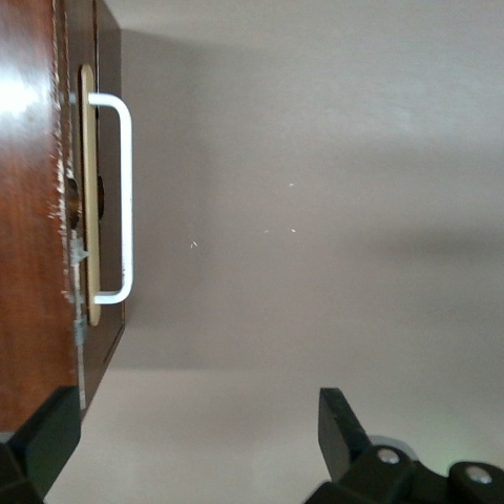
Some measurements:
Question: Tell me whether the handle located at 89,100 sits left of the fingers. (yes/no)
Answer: Yes.

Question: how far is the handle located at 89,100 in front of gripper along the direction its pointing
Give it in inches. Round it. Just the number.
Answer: 6

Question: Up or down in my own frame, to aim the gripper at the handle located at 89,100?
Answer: up

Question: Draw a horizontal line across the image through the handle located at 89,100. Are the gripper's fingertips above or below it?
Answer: Below.

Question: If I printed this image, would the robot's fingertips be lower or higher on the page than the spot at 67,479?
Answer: Higher.

